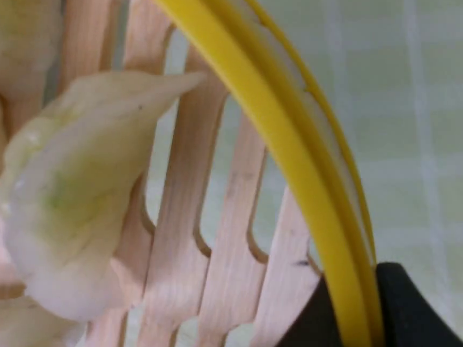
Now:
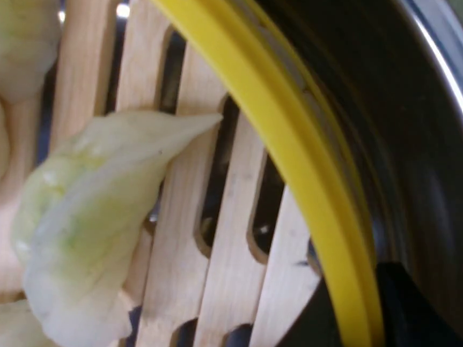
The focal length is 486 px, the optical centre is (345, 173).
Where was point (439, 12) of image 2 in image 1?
out of view
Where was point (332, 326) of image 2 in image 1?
on the gripper
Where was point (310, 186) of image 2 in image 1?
moved
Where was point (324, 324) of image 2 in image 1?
on the gripper
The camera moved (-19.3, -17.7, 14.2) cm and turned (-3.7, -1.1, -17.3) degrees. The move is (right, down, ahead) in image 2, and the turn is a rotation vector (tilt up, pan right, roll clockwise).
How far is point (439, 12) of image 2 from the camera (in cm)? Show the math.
Same point in image 1: out of view, so can't triangulate
Depth ≈ 8.6 cm
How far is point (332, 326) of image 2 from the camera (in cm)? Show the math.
Same point in image 1: it moves with the camera, so can't triangulate
Depth ≈ 8.7 cm
